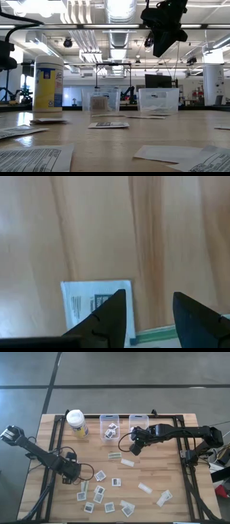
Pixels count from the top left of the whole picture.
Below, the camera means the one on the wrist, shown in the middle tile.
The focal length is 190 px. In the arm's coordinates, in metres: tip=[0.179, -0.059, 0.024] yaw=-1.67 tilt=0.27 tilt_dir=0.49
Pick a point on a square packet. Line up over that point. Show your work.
Square packet: pixel (93, 303)
Spot straight below the gripper: (154, 287)
Gap right in the image ≈ -0.047 m
Gap up in the image ≈ -0.015 m
Image right, in the arm's axes = (cos(yaw), sin(yaw)) = (cos(-1.67), sin(-1.67)) = (-0.099, -0.995)
Image up, in the arm's axes = (-sin(yaw), cos(yaw)) = (0.995, -0.099)
Move = gap right × image right + gap up × image up = -0.047 × (-0.099, -0.995) + (-0.015) × (0.995, -0.099) = (-0.010, 0.048) m
Target = tip + move = (0.179, -0.059) + (-0.010, 0.048) = (0.169, -0.011) m
Distance to move = √((-0.010)² + 0.048²) = 0.049 m
Already lined up (within 0.02 m)? 0.049 ≥ 0.02, so no
